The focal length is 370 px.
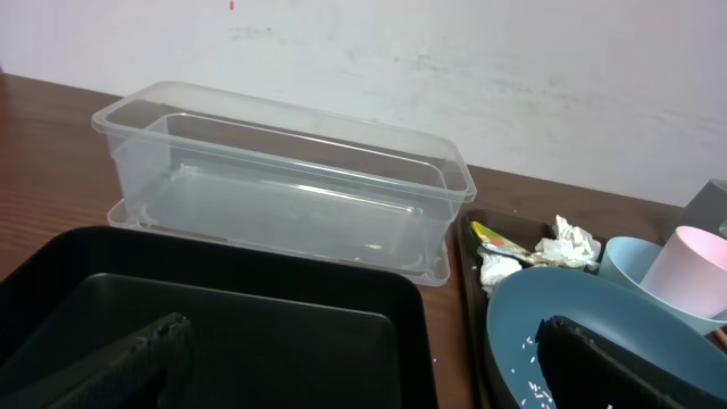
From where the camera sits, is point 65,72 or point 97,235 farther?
point 65,72

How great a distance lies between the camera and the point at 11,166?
1.258 ft

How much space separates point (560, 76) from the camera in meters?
0.561

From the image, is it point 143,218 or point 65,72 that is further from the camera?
point 65,72

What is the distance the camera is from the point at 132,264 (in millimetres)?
288

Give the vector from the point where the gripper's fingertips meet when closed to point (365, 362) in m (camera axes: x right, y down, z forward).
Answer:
(0.000, 0.082, 0.174)

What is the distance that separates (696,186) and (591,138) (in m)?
0.235

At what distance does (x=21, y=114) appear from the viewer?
1.574ft

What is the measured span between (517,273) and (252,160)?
0.244 metres

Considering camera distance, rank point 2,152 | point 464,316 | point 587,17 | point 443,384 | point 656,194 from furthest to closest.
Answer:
1. point 656,194
2. point 587,17
3. point 2,152
4. point 464,316
5. point 443,384

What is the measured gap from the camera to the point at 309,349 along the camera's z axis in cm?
27.0

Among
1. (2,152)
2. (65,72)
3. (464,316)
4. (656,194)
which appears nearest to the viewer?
(464,316)

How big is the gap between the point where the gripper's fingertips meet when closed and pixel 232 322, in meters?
0.213

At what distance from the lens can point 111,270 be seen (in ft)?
0.950

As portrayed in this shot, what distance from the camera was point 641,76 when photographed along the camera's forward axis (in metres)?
0.558

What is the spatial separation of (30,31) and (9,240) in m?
0.419

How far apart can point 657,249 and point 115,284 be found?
53.4 cm

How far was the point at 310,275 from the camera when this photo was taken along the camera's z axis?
11.65 inches

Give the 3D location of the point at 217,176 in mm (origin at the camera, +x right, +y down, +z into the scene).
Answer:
(-124, -24, 308)

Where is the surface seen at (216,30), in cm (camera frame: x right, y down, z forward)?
(-21.8, -25.5, 53.3)

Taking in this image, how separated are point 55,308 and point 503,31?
59.5cm

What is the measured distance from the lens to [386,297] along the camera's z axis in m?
0.303

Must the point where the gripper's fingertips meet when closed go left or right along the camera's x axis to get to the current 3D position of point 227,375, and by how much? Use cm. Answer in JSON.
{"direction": "left", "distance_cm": 9.0}

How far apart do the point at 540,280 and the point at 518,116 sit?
1.134 ft

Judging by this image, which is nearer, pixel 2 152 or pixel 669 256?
pixel 669 256

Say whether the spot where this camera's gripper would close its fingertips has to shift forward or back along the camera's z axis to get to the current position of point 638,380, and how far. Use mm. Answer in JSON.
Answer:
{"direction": "back", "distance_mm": 30}

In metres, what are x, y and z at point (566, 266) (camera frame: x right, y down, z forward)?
(0.210, 0.064, 0.385)
